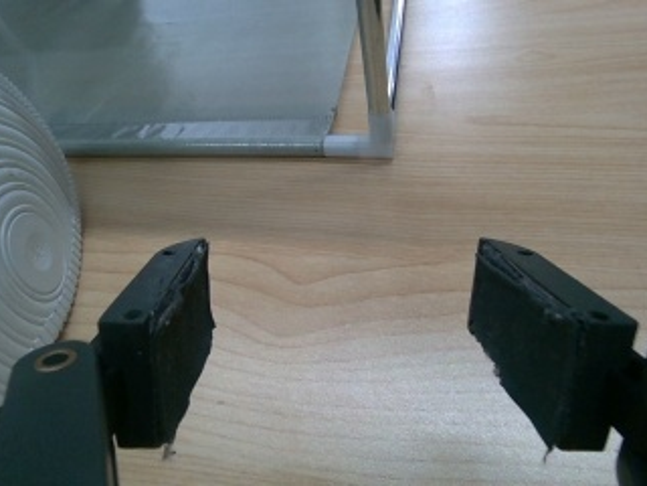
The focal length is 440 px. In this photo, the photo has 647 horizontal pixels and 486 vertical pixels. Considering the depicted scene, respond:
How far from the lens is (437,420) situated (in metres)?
0.151

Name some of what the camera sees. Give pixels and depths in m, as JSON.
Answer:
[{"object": "rack", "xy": [360, 142], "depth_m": 0.225}]

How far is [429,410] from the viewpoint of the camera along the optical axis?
0.153 m

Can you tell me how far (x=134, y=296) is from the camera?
0.073m

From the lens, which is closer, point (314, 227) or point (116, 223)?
point (314, 227)

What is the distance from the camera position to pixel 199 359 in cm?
8.8

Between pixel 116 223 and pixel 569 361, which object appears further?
pixel 116 223

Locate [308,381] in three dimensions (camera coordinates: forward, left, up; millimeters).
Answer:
(164, 6, -52)

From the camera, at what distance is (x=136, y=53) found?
33.3 centimetres

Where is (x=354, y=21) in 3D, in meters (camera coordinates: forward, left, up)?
(0.312, -0.022, 0.157)

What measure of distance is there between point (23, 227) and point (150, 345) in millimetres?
146

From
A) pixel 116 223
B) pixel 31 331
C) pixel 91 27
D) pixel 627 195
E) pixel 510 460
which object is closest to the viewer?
pixel 510 460

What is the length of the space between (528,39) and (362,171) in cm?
14.4

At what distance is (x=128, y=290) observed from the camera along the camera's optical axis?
0.246ft

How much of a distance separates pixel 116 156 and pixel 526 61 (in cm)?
25.0

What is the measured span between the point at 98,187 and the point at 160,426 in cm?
21.5

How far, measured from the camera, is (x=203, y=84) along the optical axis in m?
0.293

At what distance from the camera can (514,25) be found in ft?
0.932
